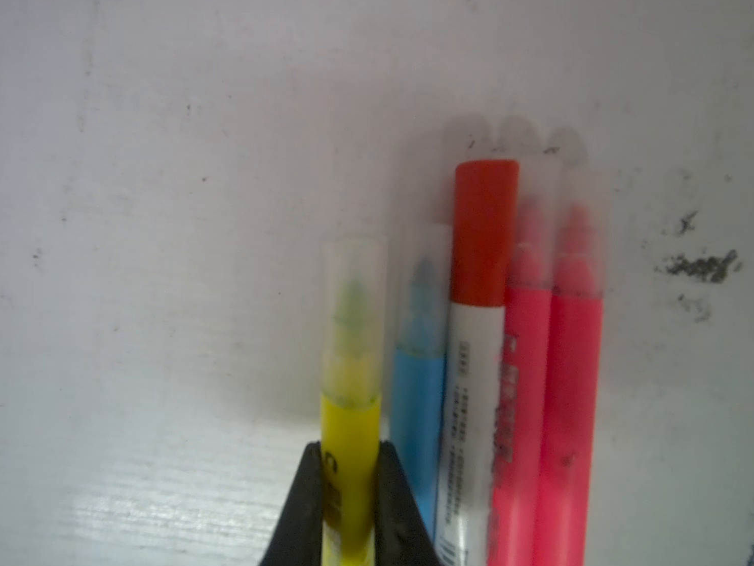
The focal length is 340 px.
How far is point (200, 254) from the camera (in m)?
0.104
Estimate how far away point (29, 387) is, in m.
0.103
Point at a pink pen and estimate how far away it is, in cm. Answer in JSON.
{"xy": [571, 354], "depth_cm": 10.1}
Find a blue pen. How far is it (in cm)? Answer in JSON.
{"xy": [427, 247], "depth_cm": 10.4}
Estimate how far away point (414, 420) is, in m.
0.102
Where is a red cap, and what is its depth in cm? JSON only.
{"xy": [487, 177], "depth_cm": 9.4}
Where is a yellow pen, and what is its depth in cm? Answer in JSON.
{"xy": [349, 538], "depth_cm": 8.0}
